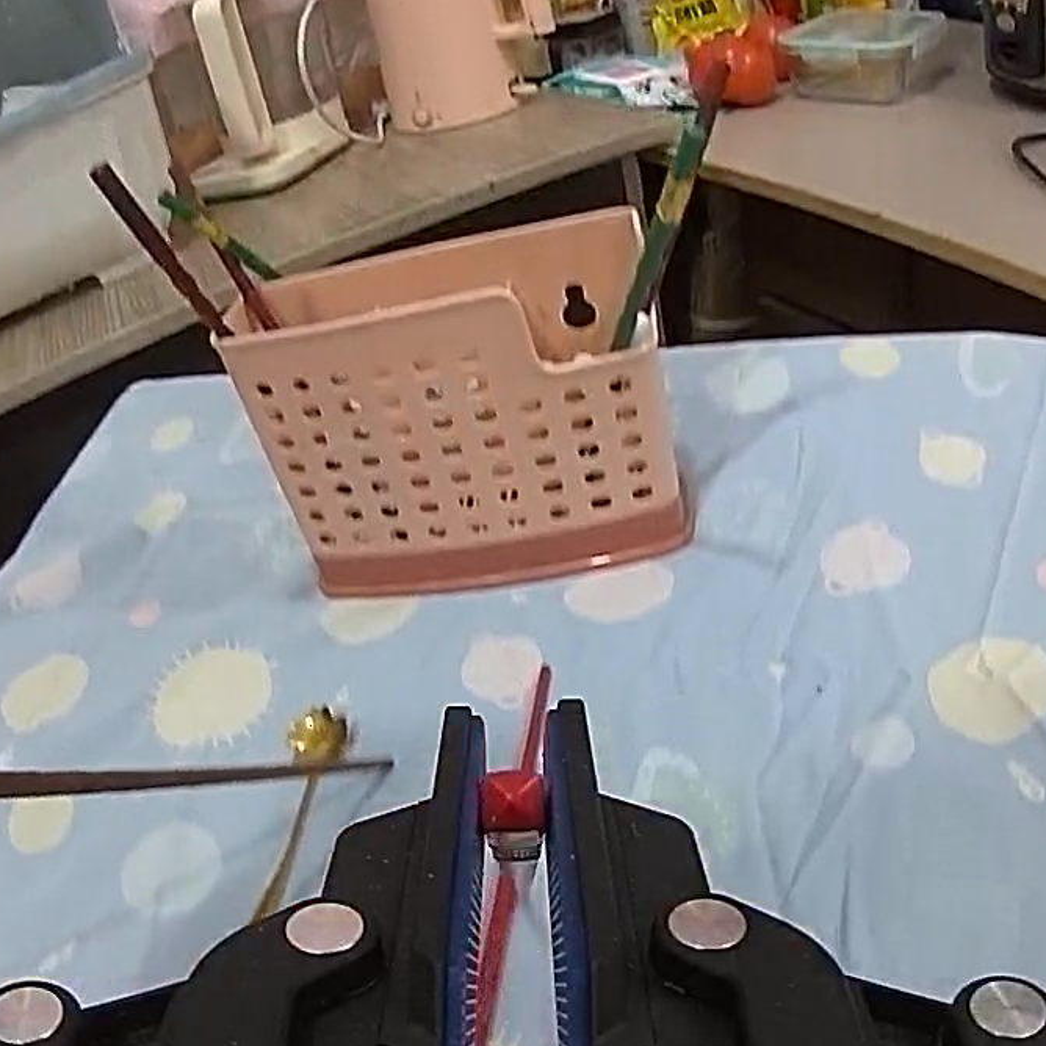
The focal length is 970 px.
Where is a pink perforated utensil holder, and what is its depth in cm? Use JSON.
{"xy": [437, 404], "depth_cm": 40.2}
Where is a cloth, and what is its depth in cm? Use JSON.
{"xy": [985, 674], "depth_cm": 33.5}
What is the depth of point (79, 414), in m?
0.762
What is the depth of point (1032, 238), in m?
0.573
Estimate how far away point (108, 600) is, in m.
0.508
